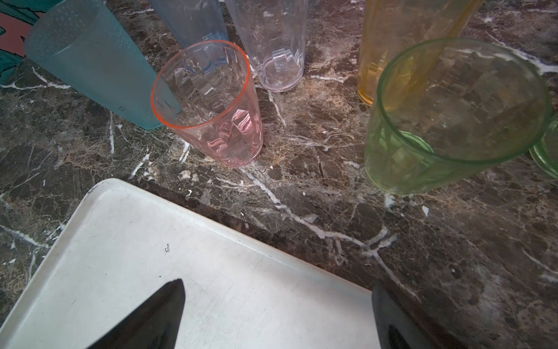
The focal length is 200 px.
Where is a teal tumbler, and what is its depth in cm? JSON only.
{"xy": [78, 42], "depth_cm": 16.3}
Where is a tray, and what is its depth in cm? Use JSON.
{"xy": [132, 241], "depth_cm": 21.6}
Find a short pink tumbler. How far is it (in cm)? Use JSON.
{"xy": [212, 120], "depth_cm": 13.7}
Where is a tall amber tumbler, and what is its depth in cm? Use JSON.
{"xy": [402, 23], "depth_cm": 13.7}
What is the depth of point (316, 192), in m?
0.201
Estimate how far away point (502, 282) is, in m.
0.151
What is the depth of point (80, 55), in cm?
16.9
